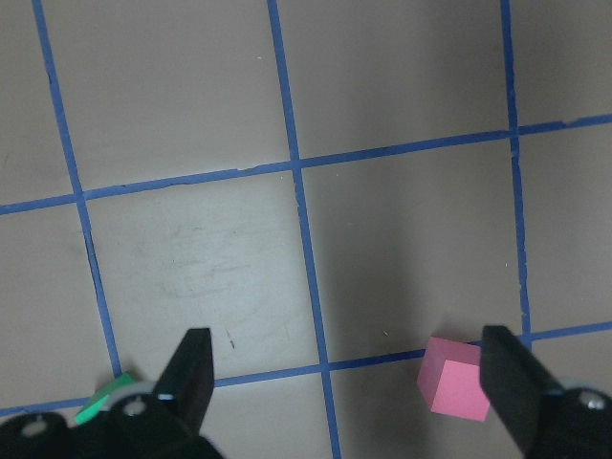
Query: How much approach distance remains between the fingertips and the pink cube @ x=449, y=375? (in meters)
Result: 0.278 meters
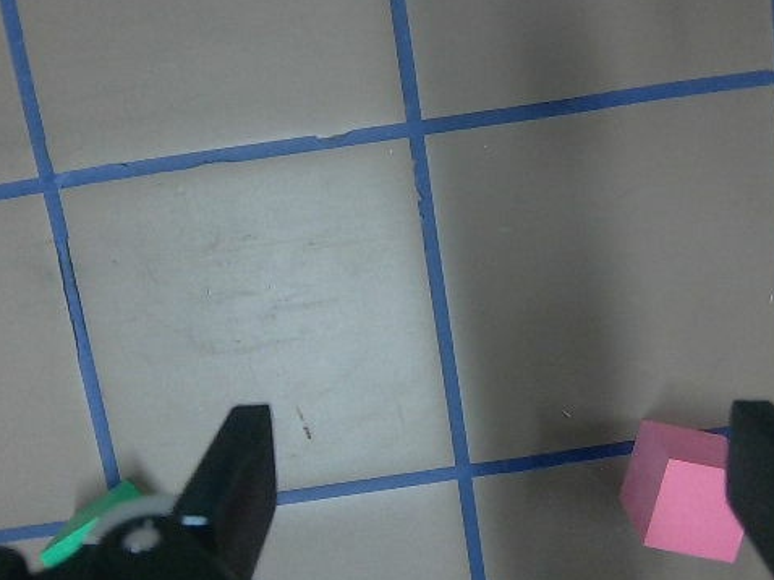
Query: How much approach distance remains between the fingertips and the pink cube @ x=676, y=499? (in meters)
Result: 0.277 meters
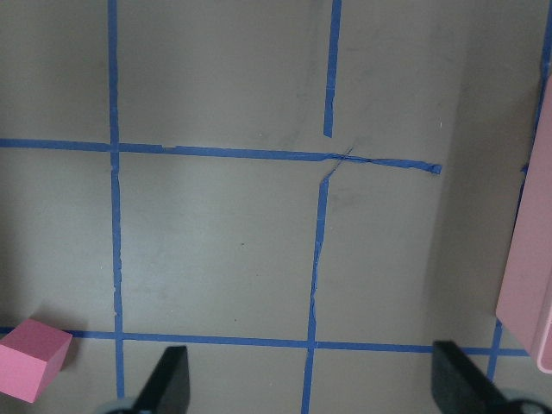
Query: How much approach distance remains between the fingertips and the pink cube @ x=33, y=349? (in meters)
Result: 0.277 meters
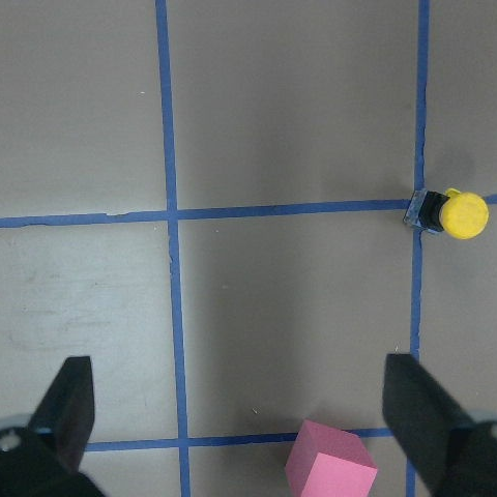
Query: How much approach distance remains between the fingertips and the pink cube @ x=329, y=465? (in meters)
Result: 0.250 meters
